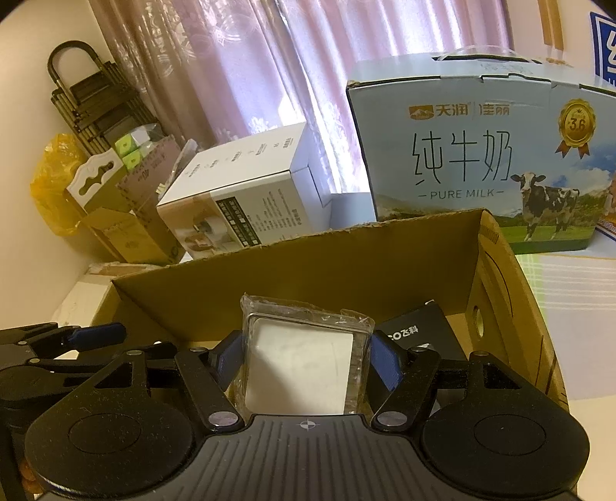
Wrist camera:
the spot at pixel (339, 100) z-depth (centimetres): 105.5
camera-to-spot at pixel (138, 116) distance (centimetres): 132.5
the spot at pixel (422, 339) farther than the spot at pixel (487, 292) by (centimetres): 4.0
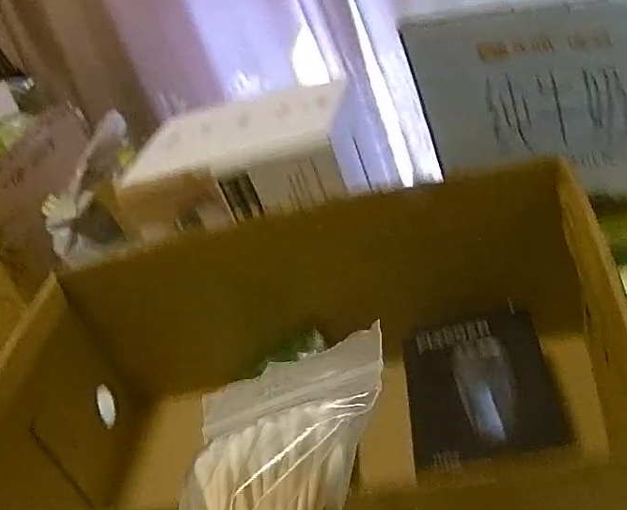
the spot at pixel (426, 342) z-depth (centimetres): 40.1
camera-to-spot at pixel (69, 16) distance (centimetres): 165.0
the spot at pixel (43, 102) farther than the spot at pixel (568, 242) by (centimetres): 99.0
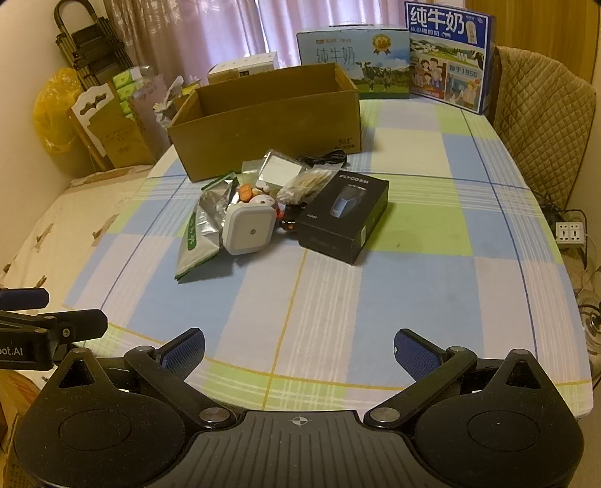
the spot at pixel (198, 209) z-depth (centimetres): 39.9
camera-to-spot at pixel (330, 216) distance (centimetres): 35.1
